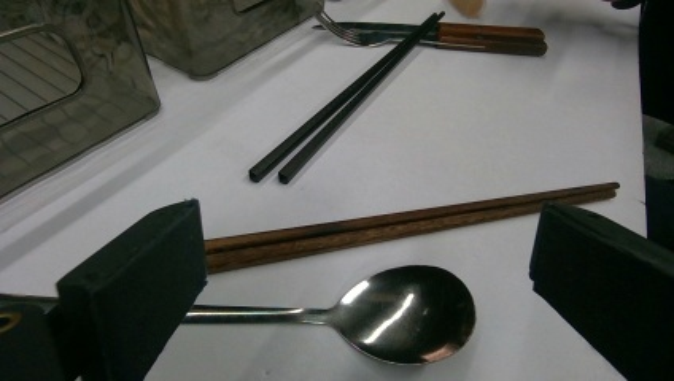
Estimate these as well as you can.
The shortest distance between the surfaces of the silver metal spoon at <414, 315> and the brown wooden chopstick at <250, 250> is 1.4 cm.
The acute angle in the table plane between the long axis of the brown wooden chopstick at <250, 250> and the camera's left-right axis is 14 degrees.
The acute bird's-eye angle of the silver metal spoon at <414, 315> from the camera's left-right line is 1 degree.
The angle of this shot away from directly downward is 40 degrees.
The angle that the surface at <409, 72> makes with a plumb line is 90 degrees.
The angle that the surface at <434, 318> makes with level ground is 5 degrees.
